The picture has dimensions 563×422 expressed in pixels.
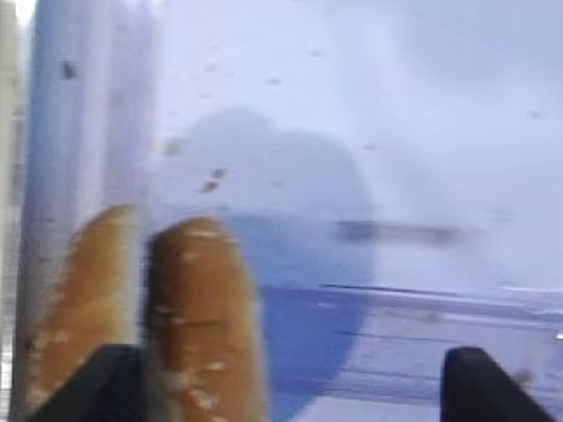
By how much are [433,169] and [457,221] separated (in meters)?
0.018

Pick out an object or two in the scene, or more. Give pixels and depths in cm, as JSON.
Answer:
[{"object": "sesame buns", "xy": [202, 396], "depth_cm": 20.3}]

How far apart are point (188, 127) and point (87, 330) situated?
0.311ft

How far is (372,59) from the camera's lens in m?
0.263

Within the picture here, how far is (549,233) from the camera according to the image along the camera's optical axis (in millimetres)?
265

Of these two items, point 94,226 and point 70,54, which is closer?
point 94,226

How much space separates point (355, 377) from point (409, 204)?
0.198 feet

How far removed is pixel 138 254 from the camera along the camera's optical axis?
0.209m

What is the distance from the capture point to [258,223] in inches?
10.88

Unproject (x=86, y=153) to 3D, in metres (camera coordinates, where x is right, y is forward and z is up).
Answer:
(-0.064, 0.280, 0.019)

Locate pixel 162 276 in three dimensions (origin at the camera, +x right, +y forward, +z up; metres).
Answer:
(-0.030, 0.218, -0.017)

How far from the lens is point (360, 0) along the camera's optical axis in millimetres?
261

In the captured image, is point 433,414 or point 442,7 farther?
point 433,414

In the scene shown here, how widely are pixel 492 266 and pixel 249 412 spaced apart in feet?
0.342

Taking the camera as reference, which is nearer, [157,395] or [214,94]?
[157,395]

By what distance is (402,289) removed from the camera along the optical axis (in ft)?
0.897

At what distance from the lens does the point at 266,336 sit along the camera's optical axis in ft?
0.924

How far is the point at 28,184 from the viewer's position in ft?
0.929
